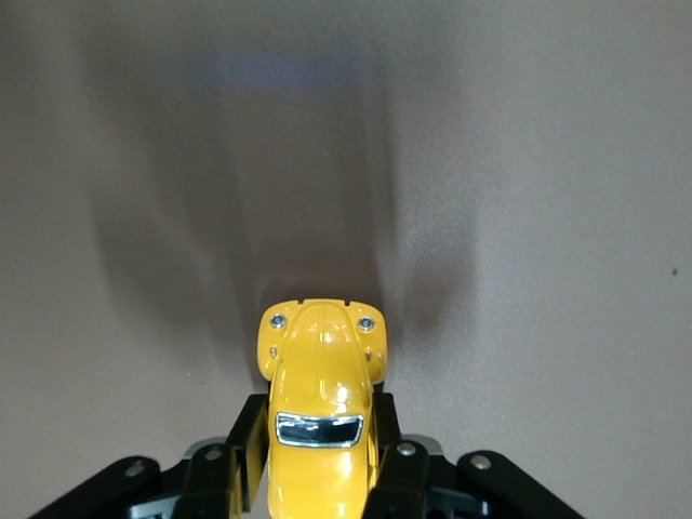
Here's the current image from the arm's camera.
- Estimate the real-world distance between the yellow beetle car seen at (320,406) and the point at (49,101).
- Around 13.6 cm, point to point.
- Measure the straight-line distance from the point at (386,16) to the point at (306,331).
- It comes to 10.5 cm.
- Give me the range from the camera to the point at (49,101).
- It's roughly 13.9 cm from the lens.
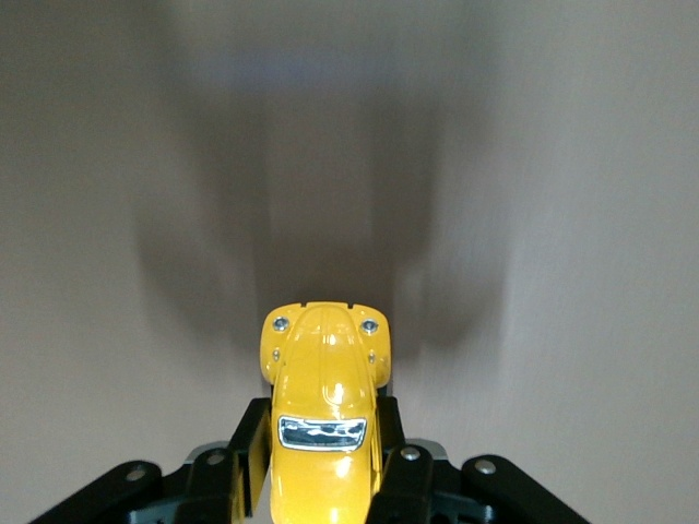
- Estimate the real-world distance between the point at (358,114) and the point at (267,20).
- Around 4.3 cm, point to point.
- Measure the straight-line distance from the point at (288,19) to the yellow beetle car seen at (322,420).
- It comes to 13.3 cm.
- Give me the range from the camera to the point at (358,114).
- It's roughly 14.5 cm from the lens.
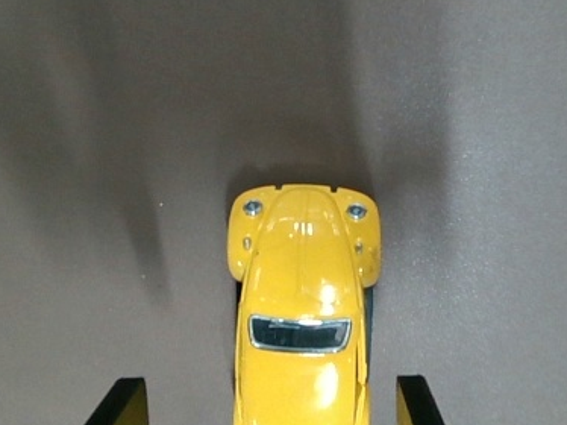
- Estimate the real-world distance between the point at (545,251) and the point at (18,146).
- Around 17.0 cm, point to point.
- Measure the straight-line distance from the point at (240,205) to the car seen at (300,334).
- It comes to 4.0 cm.
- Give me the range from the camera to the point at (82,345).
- It's roughly 21.0 cm from the lens.
